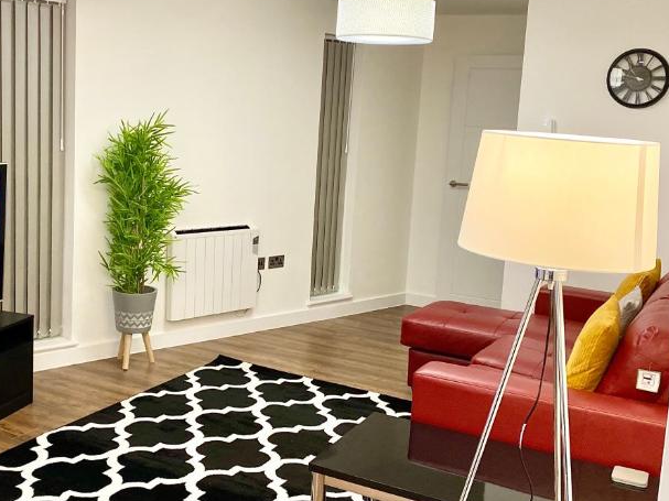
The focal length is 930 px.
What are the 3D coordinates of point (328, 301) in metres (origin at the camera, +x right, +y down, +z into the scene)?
(-0.05, 0.41, 7.60)

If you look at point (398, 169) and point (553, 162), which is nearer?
point (553, 162)

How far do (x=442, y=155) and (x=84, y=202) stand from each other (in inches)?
141

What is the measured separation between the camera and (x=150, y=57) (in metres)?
5.91

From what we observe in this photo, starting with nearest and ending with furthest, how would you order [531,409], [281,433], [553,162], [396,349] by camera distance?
[553,162], [531,409], [281,433], [396,349]

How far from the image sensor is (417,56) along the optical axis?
809cm

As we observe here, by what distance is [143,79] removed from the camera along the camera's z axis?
590 centimetres

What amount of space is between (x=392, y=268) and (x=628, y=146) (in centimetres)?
614

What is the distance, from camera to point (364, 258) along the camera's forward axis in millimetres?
7909

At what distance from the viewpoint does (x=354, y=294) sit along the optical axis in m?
7.85

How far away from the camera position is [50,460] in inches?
165

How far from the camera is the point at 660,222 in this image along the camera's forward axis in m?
5.92

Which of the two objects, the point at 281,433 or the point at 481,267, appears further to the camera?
the point at 481,267

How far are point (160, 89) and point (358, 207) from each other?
229cm

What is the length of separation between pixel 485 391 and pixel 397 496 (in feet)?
1.97

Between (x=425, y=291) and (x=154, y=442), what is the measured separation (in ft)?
14.0

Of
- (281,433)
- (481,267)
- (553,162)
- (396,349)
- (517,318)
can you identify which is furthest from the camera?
(481,267)

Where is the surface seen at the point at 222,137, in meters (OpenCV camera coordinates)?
(-0.79, -0.80, 6.49)

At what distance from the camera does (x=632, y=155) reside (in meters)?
2.13

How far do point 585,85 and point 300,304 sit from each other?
2.69 m

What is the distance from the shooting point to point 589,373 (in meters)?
3.46

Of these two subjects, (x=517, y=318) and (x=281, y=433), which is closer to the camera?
(x=281, y=433)

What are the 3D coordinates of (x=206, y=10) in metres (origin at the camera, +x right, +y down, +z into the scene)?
(-0.86, -1.62, 6.25)
